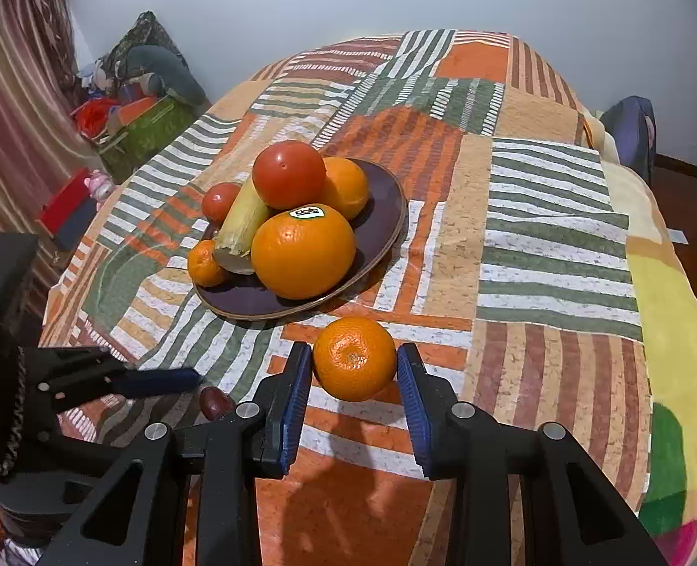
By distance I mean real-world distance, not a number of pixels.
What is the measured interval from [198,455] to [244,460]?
1.3 centimetres

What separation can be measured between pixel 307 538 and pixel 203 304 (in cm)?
19.1

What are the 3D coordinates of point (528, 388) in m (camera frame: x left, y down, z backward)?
(-0.094, 0.056, -0.136)

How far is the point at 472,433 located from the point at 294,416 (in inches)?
1.92

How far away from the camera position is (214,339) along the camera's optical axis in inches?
8.29

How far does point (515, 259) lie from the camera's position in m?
0.194

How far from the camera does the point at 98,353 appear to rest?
14.8cm

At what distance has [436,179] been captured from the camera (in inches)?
9.89

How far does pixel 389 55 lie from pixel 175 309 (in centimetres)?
54.9

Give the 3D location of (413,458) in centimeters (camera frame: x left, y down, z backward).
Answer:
(-3.2, 8.8, -13.5)

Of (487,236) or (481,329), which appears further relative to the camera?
(487,236)

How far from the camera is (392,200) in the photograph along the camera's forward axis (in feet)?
0.779

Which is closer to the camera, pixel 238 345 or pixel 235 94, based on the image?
pixel 238 345

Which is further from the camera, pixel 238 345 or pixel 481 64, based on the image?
pixel 481 64

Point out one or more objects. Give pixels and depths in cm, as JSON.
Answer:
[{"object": "mandarin", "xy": [354, 359], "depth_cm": 11.0}, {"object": "bed", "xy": [536, 257], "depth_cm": 19.0}, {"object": "dark plate", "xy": [386, 197], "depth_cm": 24.4}]

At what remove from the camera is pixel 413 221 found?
0.751ft

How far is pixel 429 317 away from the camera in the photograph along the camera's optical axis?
18.1cm

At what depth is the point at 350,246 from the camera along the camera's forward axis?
0.189 m
